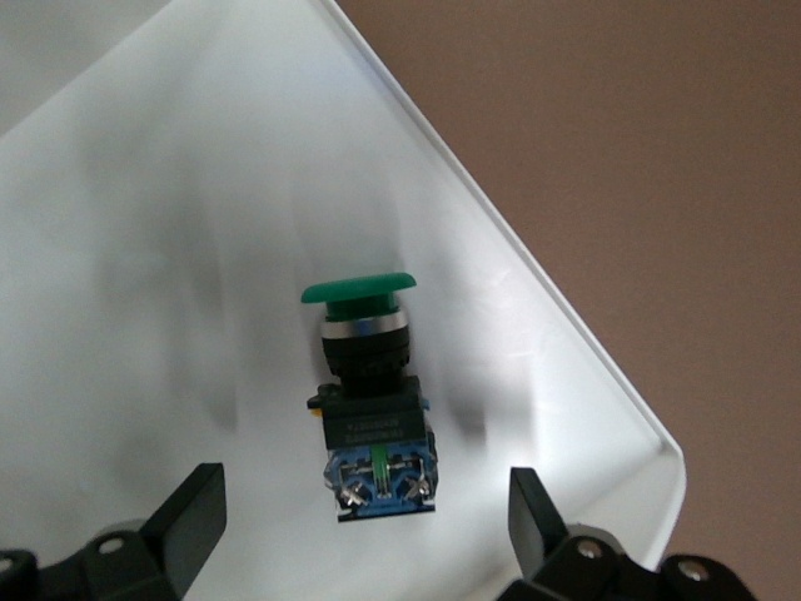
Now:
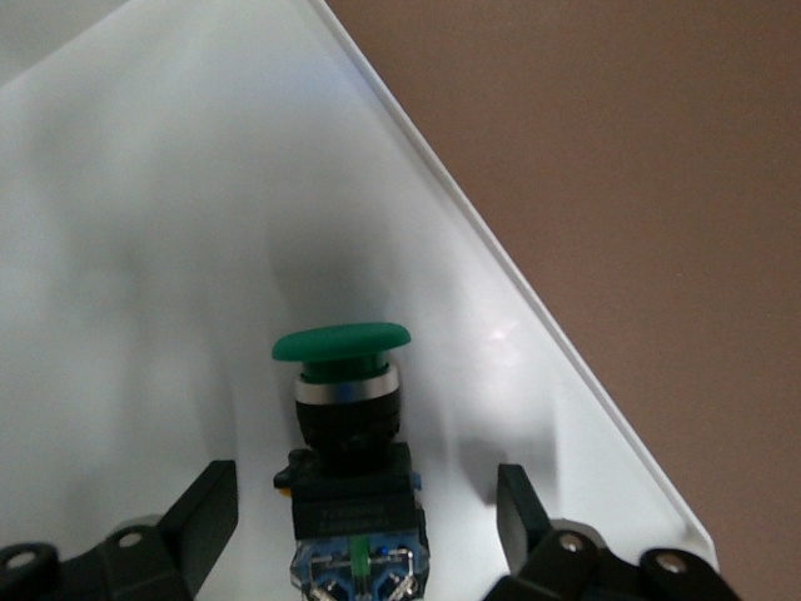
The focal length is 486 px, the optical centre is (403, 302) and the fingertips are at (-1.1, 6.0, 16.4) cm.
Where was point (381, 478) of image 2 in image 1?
[396, 398]
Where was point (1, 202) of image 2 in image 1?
[58, 195]
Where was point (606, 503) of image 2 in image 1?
[589, 423]
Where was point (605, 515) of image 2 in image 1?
[588, 432]
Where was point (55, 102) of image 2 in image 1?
[100, 104]
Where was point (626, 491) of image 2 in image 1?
[607, 412]
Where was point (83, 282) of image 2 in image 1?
[128, 260]
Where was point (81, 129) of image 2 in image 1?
[122, 128]
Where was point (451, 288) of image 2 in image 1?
[451, 244]
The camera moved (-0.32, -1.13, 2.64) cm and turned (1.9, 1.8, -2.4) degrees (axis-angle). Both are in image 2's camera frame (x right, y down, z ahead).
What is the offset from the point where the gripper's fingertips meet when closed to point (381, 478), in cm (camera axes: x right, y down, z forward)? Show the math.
Same point in image 1: (396, 398)
Lens distortion: small
Without the rotation = (396, 398) rotated by (-1.9, -1.8, 2.4) degrees = (376, 414)
Shift in y = 414 - 478 = -64 px
Pixels from centre = 414 - 302 = 112 px
Depth = (focal length * move down - pixels from centre * move ahead) / shift = (486 * (-1.13) - 112 * 2.64) / (-64) = (-549.18 - 295.68) / (-64) = -844.86 / (-64) = 13.2 cm
Right of the camera = (x - centre x) * depth / focal length = (381 - 403) * 13.2 / 486 = -0.6 cm
Down from the camera = (y - centre y) * depth / focal length = (478 - 302) * 13.2 / 486 = 4.8 cm
From the fingertips = (right, down, depth) - fingertips = (-0.6, 4.8, 13.2) - (-1.1, 6.0, 16.4) = (0.5, -1.2, -3.2) cm
Between the fingers? maybe
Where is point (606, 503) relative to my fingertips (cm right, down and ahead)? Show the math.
Same point in image 1: (589, 423)
Lens distortion: small
Without the rotation = (589, 423) rotated by (-1.9, -1.8, 2.4) degrees = (568, 446)
Shift in y = 446 - 503 = -57 px
Pixels from centre = 446 - 302 = 144 px
Depth = (focal length * move down - pixels from centre * move ahead) / shift = (486 * (-1.13) - 144 * 2.64) / (-57) = (-549.18 - 380.16) / (-57) = -929.34 / (-57) = 16.3 cm
Right of the camera = (x - centre x) * depth / focal length = (606 - 403) * 16.3 / 486 = 6.8 cm
Down from the camera = (y - centre y) * depth / focal length = (503 - 302) * 16.3 / 486 = 6.7 cm
From the fingertips = (right, down, depth) - fingertips = (6.8, 6.7, 16.3) - (-1.1, 6.0, 16.4) = (7.9, 0.7, -0.1) cm
Between the fingers? no
